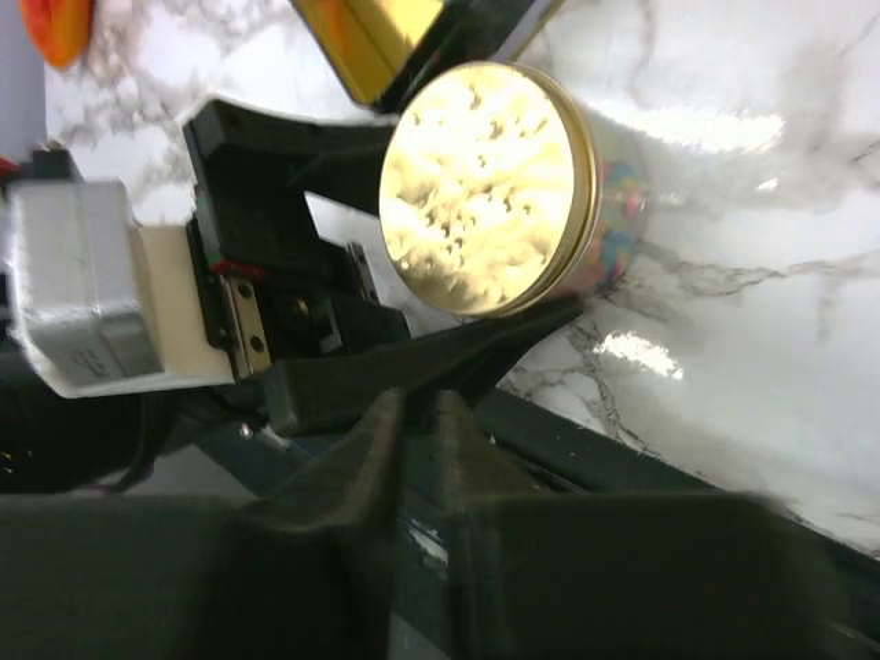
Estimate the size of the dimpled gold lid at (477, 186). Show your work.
Actual size ≈ 8.1 cm
Opposite edges: (477, 63), (477, 314)
Size in the image = 314 - 63 = 251 px
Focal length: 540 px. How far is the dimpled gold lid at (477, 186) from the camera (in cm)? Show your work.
Depth = focal length · actual size / size in the image = 540 · 8.1 / 251 = 17.4 cm
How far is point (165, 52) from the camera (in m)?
0.419
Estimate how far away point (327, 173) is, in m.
0.213
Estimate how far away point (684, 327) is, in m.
0.206
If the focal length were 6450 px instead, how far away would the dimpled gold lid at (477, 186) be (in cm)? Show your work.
Depth = focal length · actual size / size in the image = 6450 · 8.1 / 251 = 208.1 cm
